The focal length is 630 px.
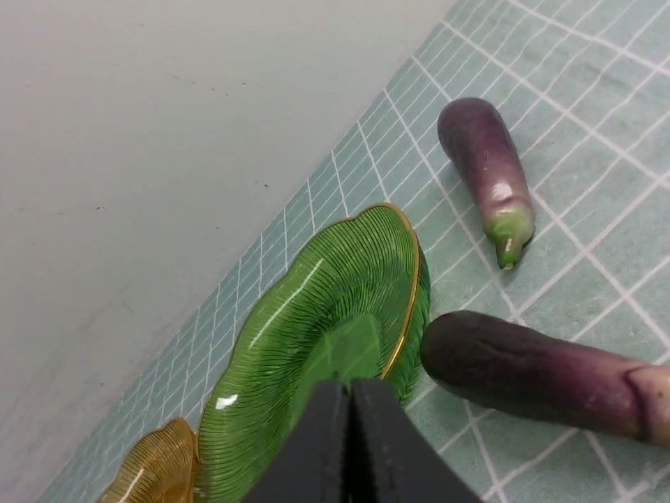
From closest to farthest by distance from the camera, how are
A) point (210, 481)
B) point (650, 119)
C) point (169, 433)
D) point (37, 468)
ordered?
point (650, 119) → point (210, 481) → point (169, 433) → point (37, 468)

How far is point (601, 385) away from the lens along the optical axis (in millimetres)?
239

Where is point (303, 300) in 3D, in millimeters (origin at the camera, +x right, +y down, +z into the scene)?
(-27, 43, 552)

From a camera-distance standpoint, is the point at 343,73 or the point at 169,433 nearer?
the point at 169,433

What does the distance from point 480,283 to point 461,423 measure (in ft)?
0.301

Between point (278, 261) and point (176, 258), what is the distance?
210 mm

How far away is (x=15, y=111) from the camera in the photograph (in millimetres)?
751

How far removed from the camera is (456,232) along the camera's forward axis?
444mm

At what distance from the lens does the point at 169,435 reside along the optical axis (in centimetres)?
58.7

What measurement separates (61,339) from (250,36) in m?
0.517

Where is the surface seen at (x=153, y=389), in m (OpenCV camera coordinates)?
(-0.246, 0.187, 0.854)

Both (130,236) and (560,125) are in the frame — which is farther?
(130,236)

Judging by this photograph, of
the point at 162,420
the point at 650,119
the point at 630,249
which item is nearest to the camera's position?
the point at 630,249

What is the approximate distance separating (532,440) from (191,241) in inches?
25.48

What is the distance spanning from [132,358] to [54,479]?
0.286 meters

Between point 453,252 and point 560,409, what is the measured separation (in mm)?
187

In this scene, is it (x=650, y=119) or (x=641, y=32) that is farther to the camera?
(x=641, y=32)

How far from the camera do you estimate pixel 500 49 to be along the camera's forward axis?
561mm

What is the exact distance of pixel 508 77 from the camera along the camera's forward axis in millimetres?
517

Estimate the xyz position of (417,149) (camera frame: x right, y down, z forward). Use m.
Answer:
(0.076, -0.094, 0.587)

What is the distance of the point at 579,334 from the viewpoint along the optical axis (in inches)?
11.91

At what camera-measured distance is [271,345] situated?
0.545m

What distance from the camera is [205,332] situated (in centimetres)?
80.1
